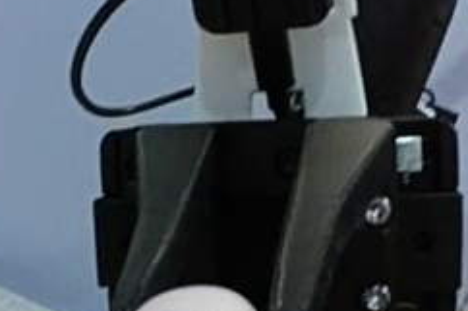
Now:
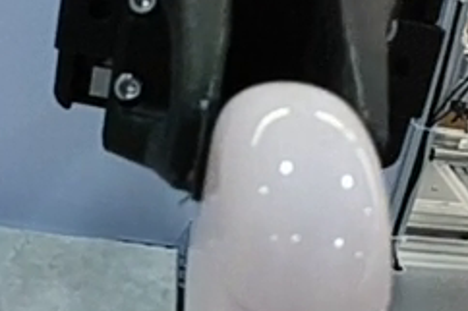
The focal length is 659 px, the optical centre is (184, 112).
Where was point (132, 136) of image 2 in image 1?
moved
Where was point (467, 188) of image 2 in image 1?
out of view
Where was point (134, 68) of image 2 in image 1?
moved
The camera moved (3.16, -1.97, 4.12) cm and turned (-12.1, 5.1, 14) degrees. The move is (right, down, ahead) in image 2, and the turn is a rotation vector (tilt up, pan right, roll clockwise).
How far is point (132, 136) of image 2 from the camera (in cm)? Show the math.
Match in image 1: it moved, so can't triangulate
Depth by eye ≈ 15.6 cm
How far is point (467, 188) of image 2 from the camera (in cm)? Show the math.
Match in image 1: out of view, so can't triangulate
Depth by eye ≈ 116.0 cm
